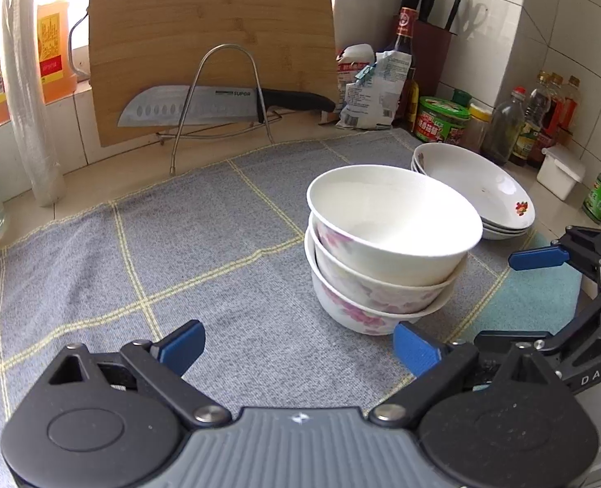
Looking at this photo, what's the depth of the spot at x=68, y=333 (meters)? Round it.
Approximately 0.18 meters
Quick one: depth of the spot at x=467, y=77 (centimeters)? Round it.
Approximately 52 centimeters
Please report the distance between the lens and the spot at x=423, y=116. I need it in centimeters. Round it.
Approximately 50 centimeters
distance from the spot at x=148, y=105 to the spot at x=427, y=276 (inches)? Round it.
Approximately 13 inches
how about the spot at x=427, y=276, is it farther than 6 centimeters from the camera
Yes
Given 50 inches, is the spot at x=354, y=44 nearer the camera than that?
Yes
